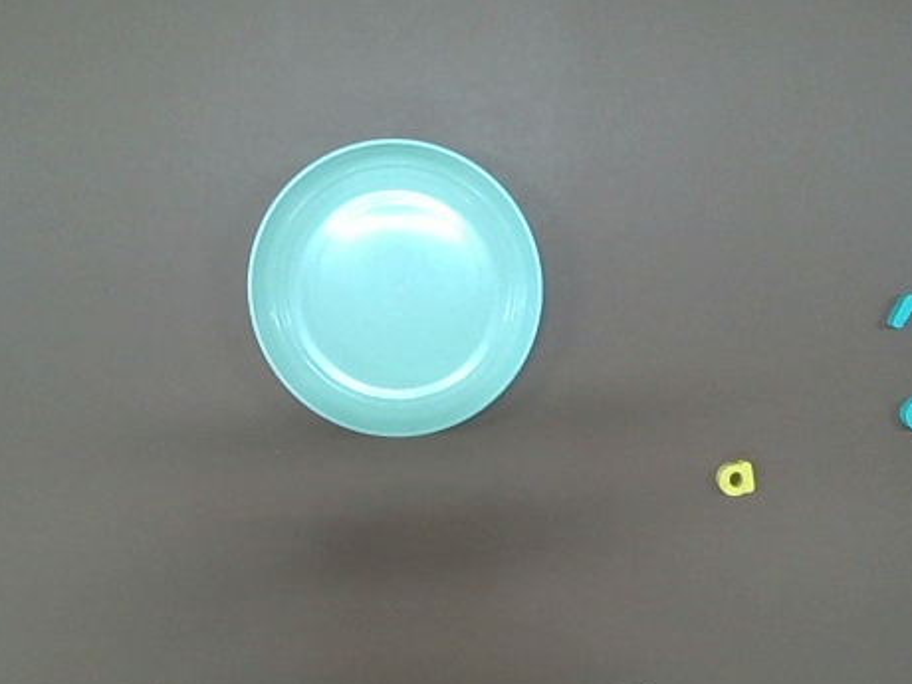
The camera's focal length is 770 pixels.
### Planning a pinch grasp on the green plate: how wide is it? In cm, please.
19.6 centimetres

